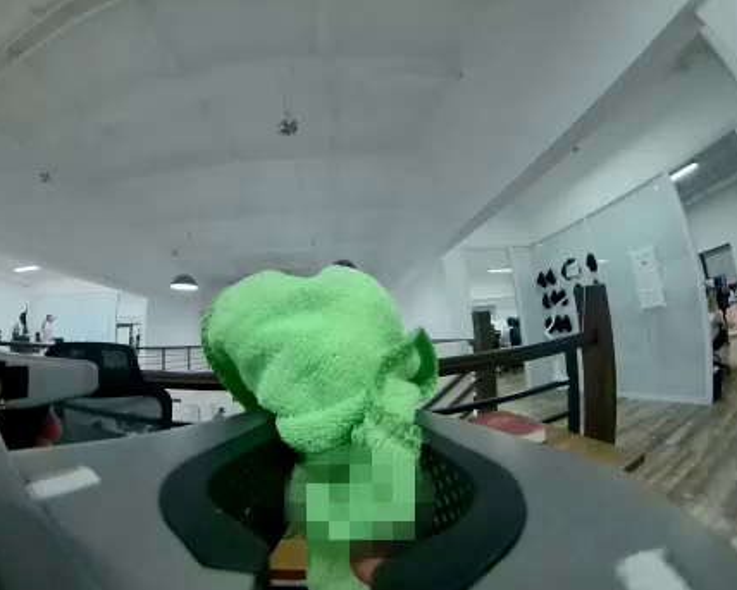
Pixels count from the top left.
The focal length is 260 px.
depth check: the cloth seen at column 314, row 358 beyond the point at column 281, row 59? Nope
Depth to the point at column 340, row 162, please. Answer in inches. It's roughly 131.4 inches from the lens.
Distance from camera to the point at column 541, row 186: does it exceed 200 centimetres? Yep
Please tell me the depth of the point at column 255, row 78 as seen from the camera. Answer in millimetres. The point at column 255, row 78 sits about 1917 millimetres away.
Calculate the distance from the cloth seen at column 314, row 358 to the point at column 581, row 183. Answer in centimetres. About 411.0 centimetres, straight-line.
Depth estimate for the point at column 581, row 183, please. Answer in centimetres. Roughly 271.0 centimetres.
